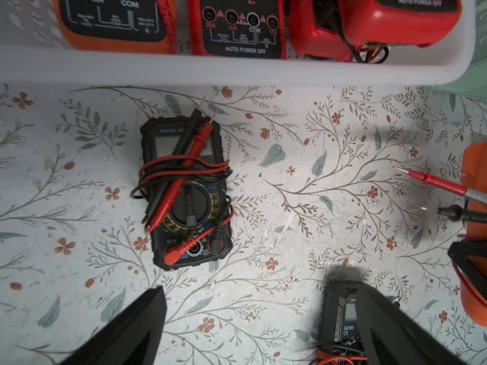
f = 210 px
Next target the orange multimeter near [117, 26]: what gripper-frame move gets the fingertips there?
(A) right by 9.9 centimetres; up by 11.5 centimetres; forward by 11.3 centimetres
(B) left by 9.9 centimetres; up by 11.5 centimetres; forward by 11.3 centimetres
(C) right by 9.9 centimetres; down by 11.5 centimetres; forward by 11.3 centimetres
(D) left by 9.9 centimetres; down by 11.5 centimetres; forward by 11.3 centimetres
B

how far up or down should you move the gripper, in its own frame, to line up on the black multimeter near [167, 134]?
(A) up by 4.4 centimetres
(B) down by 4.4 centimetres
A

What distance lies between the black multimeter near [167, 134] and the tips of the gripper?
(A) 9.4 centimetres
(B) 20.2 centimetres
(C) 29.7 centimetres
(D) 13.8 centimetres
D

